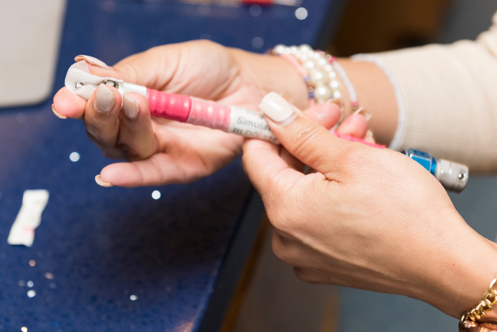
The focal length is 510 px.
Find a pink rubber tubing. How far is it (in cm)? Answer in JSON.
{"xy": [204, 112], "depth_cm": 32.1}
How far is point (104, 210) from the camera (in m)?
0.361
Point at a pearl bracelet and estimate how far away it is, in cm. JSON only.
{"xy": [318, 74], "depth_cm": 41.3}
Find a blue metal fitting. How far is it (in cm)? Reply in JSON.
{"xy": [422, 159], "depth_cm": 31.3}
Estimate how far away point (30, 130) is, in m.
0.405
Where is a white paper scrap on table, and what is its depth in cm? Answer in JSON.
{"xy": [28, 217], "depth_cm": 35.2}
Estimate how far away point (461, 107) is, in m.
0.433
